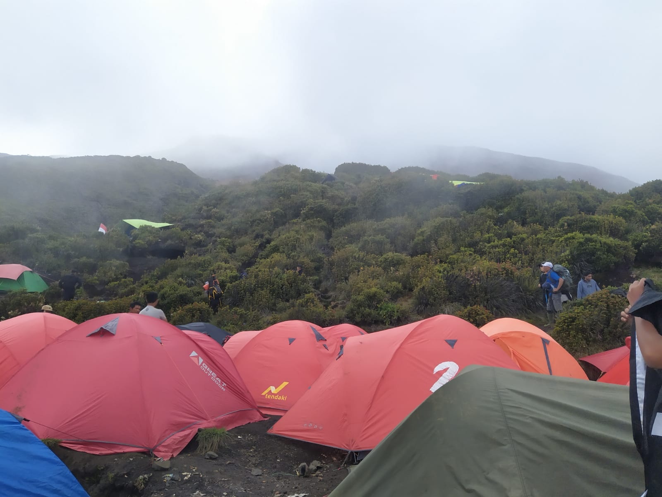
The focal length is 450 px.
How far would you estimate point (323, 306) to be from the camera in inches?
531

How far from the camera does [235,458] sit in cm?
530

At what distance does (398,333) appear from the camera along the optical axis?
5.88 meters

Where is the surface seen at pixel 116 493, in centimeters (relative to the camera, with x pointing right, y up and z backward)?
(-211, -241, -448)

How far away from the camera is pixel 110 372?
17.3ft

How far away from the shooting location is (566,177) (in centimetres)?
6059

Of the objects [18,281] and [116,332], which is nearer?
[116,332]

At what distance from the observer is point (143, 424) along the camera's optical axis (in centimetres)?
499

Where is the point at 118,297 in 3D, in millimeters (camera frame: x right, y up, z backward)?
(-7990, -1844, -17109)

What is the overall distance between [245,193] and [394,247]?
1586cm

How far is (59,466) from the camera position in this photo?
3861mm

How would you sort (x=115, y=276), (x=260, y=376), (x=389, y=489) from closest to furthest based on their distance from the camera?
(x=389, y=489), (x=260, y=376), (x=115, y=276)

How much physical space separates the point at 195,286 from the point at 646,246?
14671 millimetres

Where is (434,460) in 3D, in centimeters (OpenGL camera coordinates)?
(68, -139, -299)

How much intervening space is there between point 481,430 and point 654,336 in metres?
1.39

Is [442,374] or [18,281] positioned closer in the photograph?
[442,374]

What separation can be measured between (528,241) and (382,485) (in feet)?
43.4

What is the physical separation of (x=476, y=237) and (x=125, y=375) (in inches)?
521

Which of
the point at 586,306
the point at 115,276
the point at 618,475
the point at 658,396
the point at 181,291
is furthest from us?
the point at 115,276

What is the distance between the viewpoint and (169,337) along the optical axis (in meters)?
6.02

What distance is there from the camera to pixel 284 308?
45.3 feet

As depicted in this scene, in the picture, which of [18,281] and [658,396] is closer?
[658,396]

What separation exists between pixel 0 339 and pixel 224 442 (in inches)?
152
